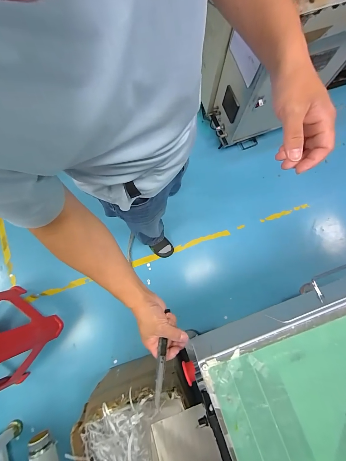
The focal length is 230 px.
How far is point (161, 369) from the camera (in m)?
0.419
